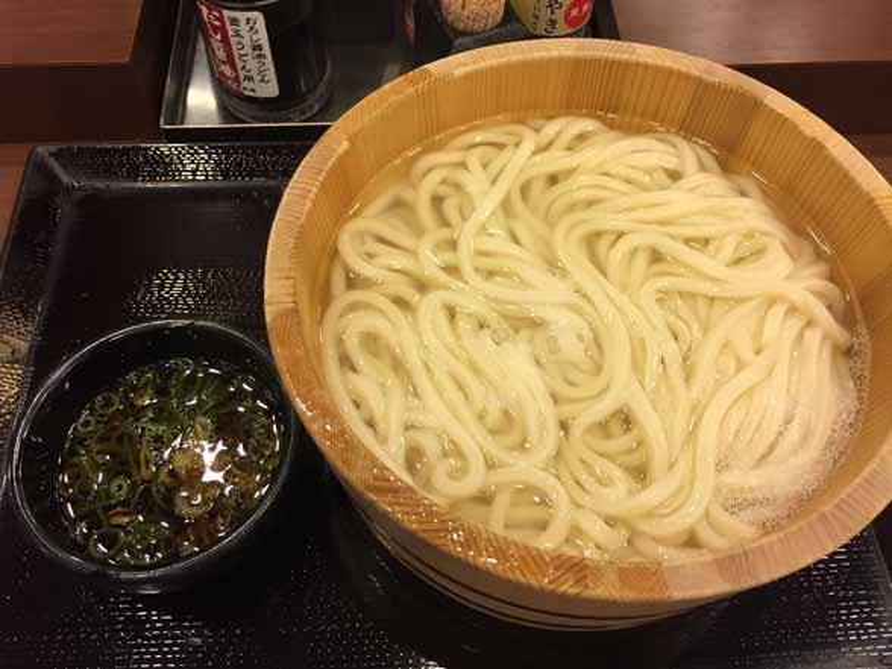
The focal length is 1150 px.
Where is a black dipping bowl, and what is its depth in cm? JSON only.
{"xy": [70, 405], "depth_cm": 41.1}
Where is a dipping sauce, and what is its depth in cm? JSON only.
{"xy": [167, 461], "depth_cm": 40.7}
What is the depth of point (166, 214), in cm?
49.5
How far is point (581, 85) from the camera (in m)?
0.434
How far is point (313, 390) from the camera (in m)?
0.346
